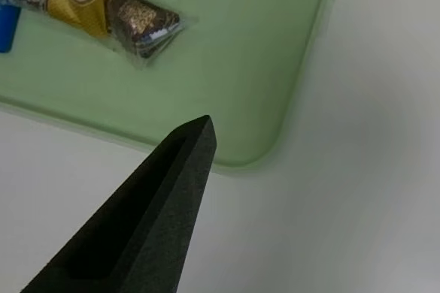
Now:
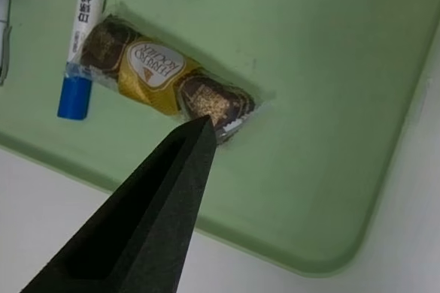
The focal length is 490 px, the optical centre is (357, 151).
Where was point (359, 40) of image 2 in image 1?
out of view
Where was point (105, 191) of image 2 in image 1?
[27, 114]
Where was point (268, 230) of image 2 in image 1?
hidden
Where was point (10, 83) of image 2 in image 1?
out of view
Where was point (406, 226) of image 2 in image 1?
[318, 122]
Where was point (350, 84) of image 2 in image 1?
[264, 7]
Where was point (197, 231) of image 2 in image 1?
[121, 143]
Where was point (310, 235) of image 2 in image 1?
[230, 139]
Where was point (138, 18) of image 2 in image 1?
out of view
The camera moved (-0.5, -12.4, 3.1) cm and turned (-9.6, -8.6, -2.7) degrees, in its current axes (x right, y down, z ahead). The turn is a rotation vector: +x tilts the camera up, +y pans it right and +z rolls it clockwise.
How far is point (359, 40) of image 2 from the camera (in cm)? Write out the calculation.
In image 1: out of view, so can't triangulate
Depth: about 30.7 cm
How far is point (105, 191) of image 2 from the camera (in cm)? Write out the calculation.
In image 1: (27, 114)
Lens distortion: small
With the camera's turn undone = (27, 114) rotated by (9.6, 8.6, 2.7) degrees = (121, 23)
Parallax in y = 23 - 191 = -168 px
Pixels from centre = 23 - 151 = -128 px
Depth = (focal length * move down - pixels from centre * move ahead) / parallax = (490 * (-12.4) - (-128) * 3.1) / (-168) = (-6076 - (-396.8)) / (-168) = -5679.2 / (-168) = 33.8 cm
